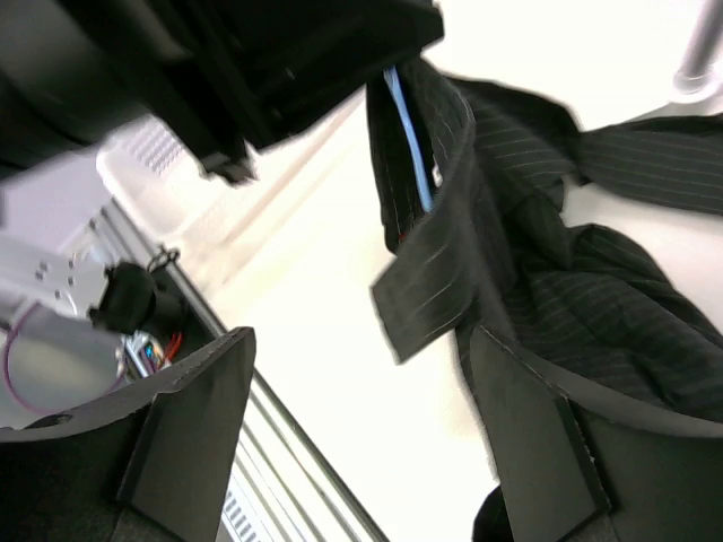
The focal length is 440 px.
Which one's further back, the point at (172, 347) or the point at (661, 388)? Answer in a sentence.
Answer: The point at (172, 347) is further.
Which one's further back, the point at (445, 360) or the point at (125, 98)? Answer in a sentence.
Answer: The point at (445, 360) is further.
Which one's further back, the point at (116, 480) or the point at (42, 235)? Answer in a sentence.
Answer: The point at (42, 235) is further.
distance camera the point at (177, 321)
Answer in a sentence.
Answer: The depth is 61.0 cm.
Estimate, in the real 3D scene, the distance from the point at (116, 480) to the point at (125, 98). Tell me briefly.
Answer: Around 11.4 cm.
